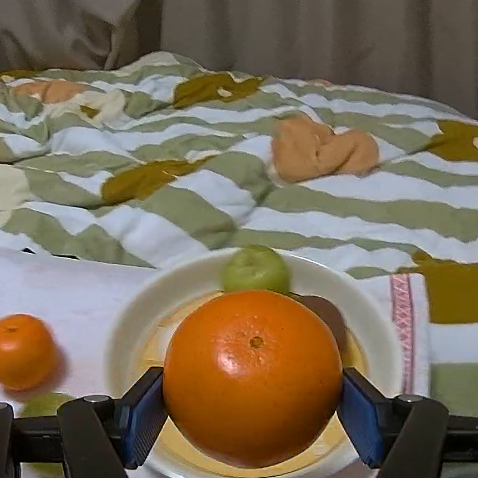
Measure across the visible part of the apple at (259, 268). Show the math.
True span ≈ 4.8 cm
Opposite edges: (224, 267), (289, 270)
Span in pixels = √((289 − 224)² + (270 − 267)²) = 65 px
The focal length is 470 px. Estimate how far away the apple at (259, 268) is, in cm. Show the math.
Distance = focal length × true span / span in pixels = 470 × 4.8 / 65 = 34.7 cm
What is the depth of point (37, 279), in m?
0.398
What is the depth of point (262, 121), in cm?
100.0
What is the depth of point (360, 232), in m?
0.727
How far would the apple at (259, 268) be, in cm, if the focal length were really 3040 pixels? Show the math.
Distance = focal length × true span / span in pixels = 3040 × 4.8 / 65 = 224.5 cm
